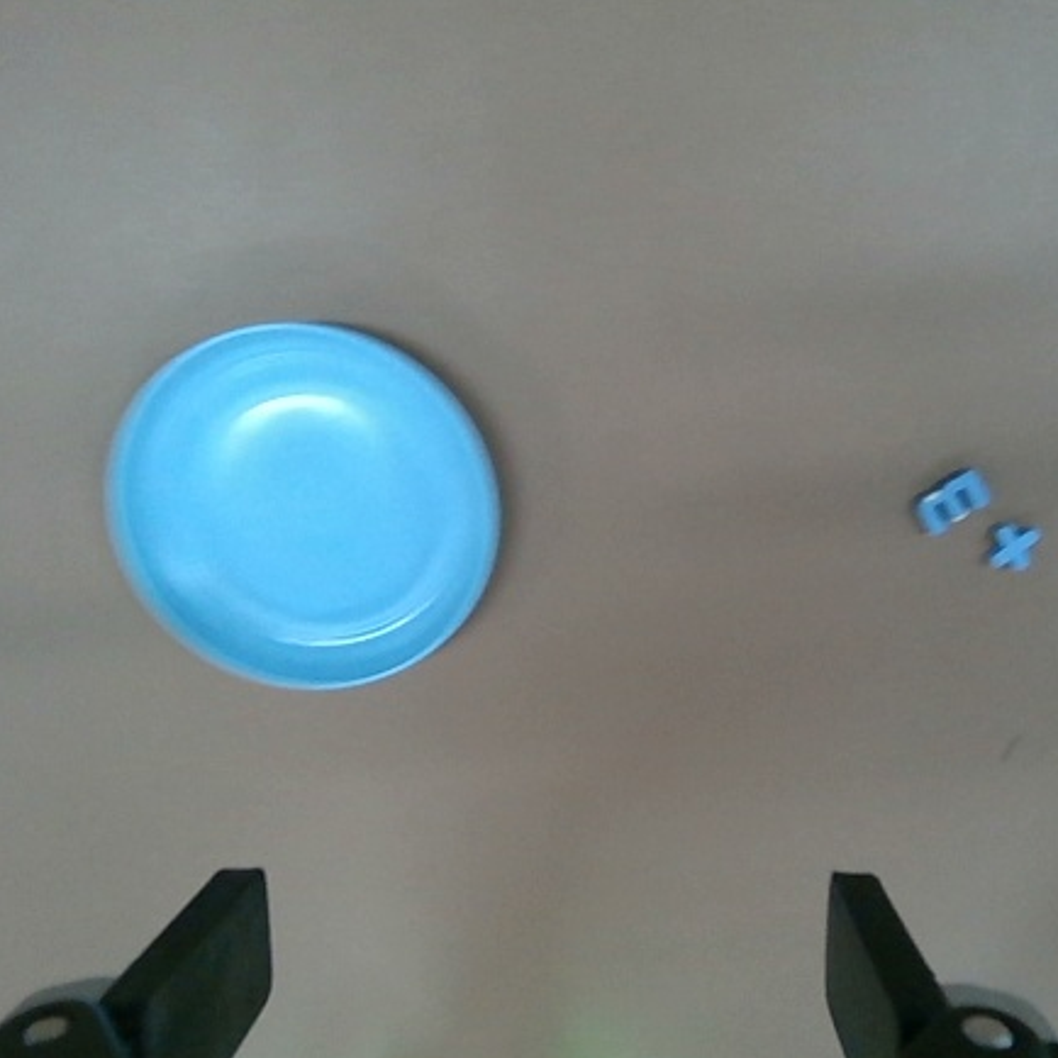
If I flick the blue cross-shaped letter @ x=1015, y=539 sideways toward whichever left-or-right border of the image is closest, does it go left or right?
right
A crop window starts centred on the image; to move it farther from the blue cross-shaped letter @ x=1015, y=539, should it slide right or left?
left
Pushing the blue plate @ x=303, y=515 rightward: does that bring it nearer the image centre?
yes
